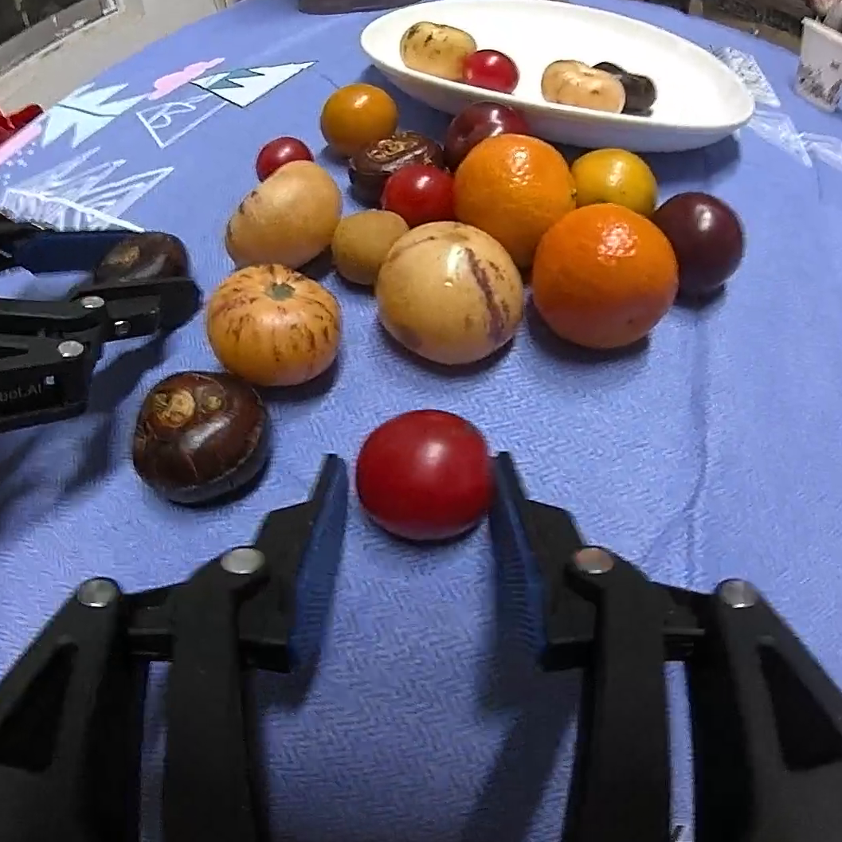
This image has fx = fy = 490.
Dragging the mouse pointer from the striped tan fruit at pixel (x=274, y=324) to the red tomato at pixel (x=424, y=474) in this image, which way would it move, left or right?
right
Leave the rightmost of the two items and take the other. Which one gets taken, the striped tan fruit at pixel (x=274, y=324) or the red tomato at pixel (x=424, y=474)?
the striped tan fruit
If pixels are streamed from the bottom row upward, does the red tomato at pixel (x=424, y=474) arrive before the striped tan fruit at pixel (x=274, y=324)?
yes
